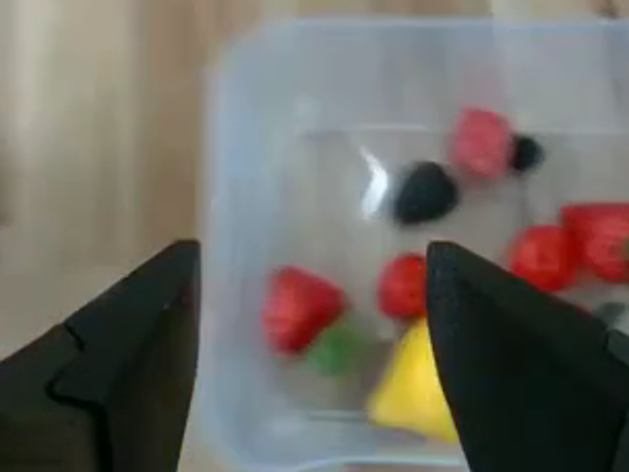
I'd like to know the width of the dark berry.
Somewhere near 3 cm.
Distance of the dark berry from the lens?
Maybe 25 cm.
